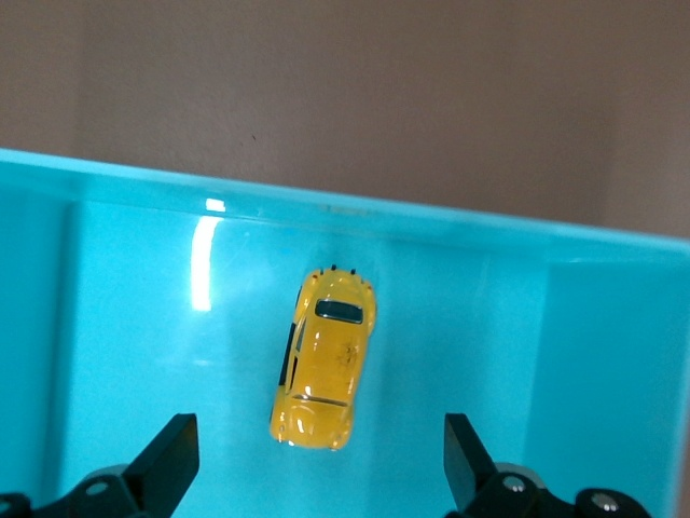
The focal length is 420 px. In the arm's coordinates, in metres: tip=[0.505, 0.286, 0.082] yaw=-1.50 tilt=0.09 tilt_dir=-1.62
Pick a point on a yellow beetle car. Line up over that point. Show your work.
Yellow beetle car: at (323, 359)
Where the gripper would land: (319, 377)
Offset right in the picture ≈ 0.003 m
Offset up in the picture ≈ 0.009 m
Picture right, in the arm's axes = (cos(yaw), sin(yaw)) = (cos(-1.50), sin(-1.50)) = (0.071, -0.997)
Picture up, in the arm's axes = (-sin(yaw), cos(yaw)) = (0.997, 0.071)
Move = offset right · picture right + offset up · picture up = 0.003 · (0.071, -0.997) + 0.009 · (0.997, 0.071) = (0.009, -0.002) m
Target = tip + move = (0.505, 0.286) + (0.009, -0.002) = (0.514, 0.284) m
Length of the move = √(0.009² + (-0.002)²) = 0.009 m
Lined up to begin with (within 0.02 m)? 0.009 < 0.02, so yes
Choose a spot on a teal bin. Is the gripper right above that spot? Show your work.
Teal bin: at (119, 325)
Where the gripper would land: (319, 377)
Offset right in the picture ≈ -0.115 m
Offset up in the picture ≈ 0.021 m
Picture right, in the arm's axes = (cos(yaw), sin(yaw)) = (cos(-1.50), sin(-1.50)) = (0.071, -0.997)
Picture up, in the arm's axes = (-sin(yaw), cos(yaw)) = (0.997, 0.071)
Move = offset right · picture right + offset up · picture up = -0.115 · (0.071, -0.997) + 0.021 · (0.997, 0.071) = (0.013, 0.116) m
Target = tip + move = (0.505, 0.286) + (0.013, 0.116) = (0.518, 0.402) m
Length of the move = √(0.013² + 0.116²) = 0.117 m
Lined up (within 0.02 m)? 0.117 ≥ 0.02, so no
